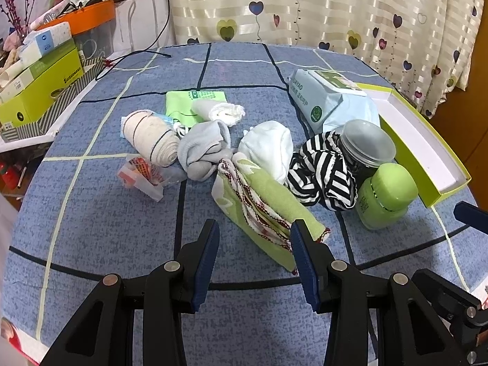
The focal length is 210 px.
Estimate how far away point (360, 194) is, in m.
0.207
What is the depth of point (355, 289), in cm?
6.2
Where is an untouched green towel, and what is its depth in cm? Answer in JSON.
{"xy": [255, 202], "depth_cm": 16.3}
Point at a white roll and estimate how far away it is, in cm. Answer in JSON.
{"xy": [149, 134], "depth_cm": 21.1}
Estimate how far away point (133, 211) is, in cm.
19.6
